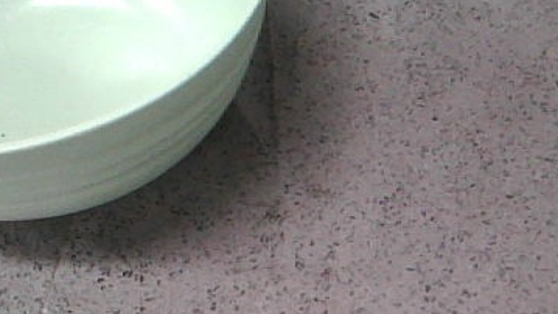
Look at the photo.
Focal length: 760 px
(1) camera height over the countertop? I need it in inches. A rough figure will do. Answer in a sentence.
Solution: The camera is at 11 inches.
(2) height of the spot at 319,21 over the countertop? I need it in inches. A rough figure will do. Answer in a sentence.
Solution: It's 0 inches up.
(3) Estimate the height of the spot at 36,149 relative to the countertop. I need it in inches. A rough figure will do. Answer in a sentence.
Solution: It's 4 inches up.
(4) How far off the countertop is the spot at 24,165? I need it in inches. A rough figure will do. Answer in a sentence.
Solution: It's 3 inches up.
